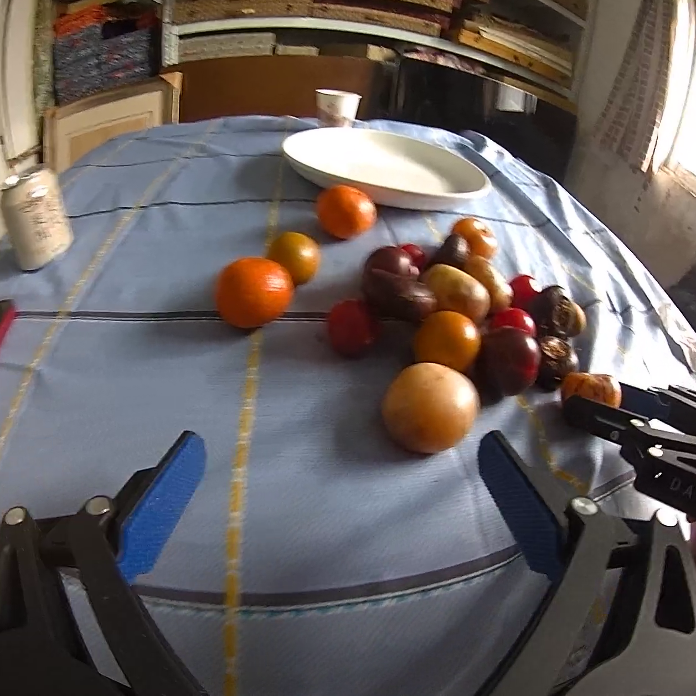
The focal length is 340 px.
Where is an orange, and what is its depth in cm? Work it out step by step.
Location: (254, 292)
Edge pixels: (216, 310), (288, 272)
Span in the image = √((288 − 216)² + (310 − 272)²) = 81 px
True span ≈ 4.8 cm
Depth = focal length × true span / span in the image = 340 × 4.8 / 81 = 20.1 cm
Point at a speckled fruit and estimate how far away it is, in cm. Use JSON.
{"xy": [591, 389], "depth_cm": 15.9}
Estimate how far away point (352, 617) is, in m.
0.093
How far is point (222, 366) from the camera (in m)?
0.184
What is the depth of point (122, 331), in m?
0.192
